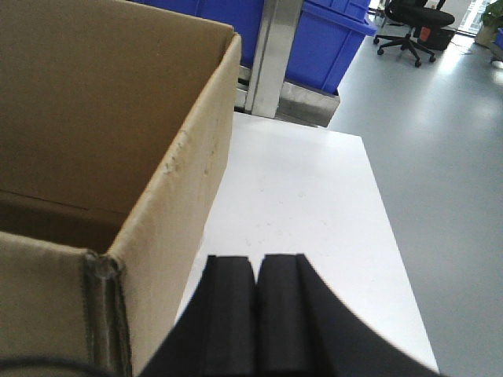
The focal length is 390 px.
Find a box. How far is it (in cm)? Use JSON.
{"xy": [328, 37], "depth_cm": 68.3}
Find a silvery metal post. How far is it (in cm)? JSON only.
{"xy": [280, 16], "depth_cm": 64.3}
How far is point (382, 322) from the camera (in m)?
0.442
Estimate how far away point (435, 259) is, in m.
1.627
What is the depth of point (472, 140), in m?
2.605
